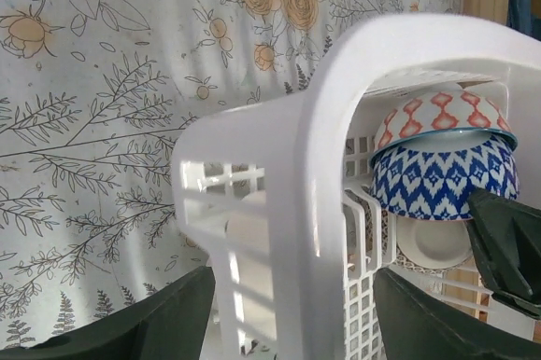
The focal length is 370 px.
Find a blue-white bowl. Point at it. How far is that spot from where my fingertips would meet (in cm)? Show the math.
Where the fingertips would meet: pixel (292, 268), depth ≈ 14.9 cm
Blue-white bowl: pixel (426, 177), depth ≈ 24.9 cm
Forward = object depth − fingertip depth = 24.9 − 14.9 = 10.0 cm
Right of the fingertips ≈ 8.9 cm
Down from the fingertips ≈ -5.0 cm
Straight-line distance = √(forward² + right² + down²) = √(10.0² + 8.9² + (-5.0)²) = 14.3 cm
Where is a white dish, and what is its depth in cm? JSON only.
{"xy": [436, 245], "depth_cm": 28.5}
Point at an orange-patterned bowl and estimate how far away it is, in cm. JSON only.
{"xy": [433, 108], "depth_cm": 24.3}
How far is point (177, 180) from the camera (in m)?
0.192
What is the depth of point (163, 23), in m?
0.205
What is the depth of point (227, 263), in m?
0.171
